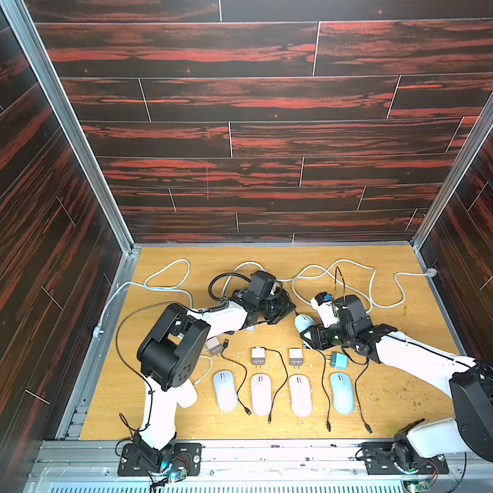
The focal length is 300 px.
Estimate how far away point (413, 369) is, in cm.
55.7
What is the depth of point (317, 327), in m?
0.790
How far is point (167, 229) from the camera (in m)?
1.192
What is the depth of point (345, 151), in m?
0.937
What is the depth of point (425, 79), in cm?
79.1
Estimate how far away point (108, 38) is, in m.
0.724
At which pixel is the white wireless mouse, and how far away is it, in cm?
(192, 395), 85.0 cm
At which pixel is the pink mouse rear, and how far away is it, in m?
(302, 402), 0.834 m
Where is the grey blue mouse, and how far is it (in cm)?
(343, 398), 83.3 cm
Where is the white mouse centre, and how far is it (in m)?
(224, 381), 0.847 m
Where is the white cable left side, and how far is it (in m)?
(98, 331), 1.012 m
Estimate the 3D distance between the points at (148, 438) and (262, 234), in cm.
81.2
